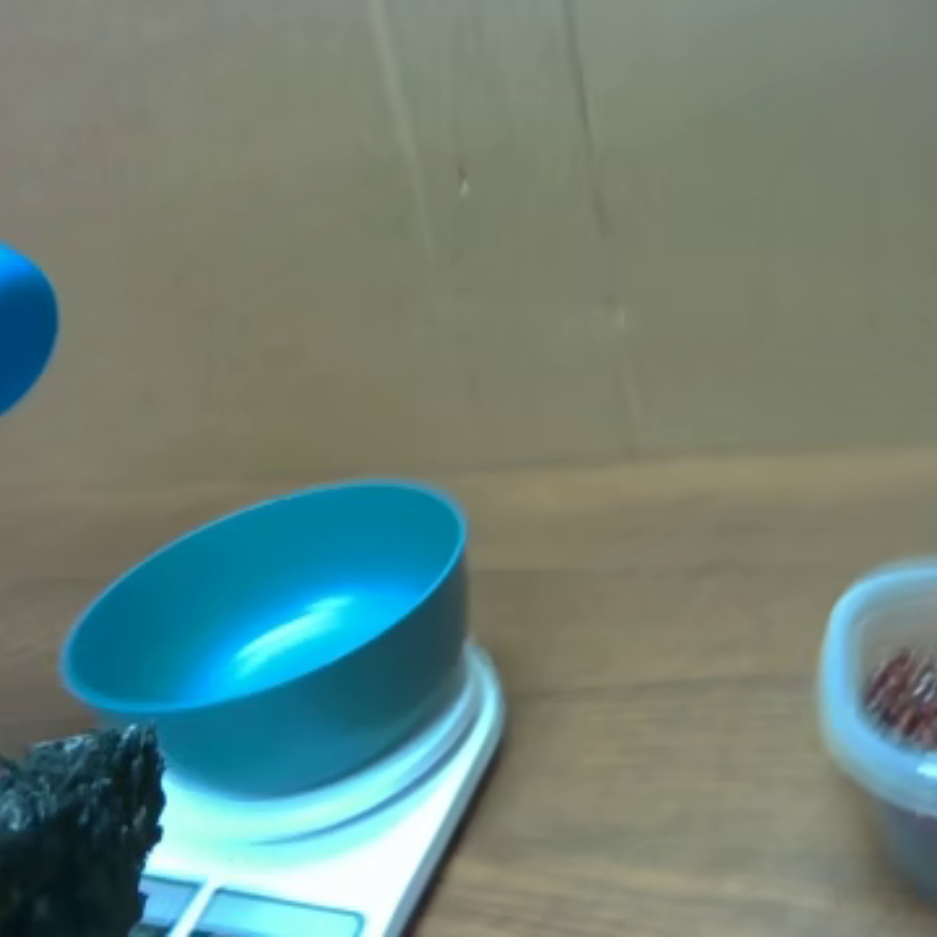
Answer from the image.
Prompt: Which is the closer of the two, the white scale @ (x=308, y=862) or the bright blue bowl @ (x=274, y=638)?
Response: Between the bright blue bowl @ (x=274, y=638) and the white scale @ (x=308, y=862), the nearer to the camera turns out to be the white scale.

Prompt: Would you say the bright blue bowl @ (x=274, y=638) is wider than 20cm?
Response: No.

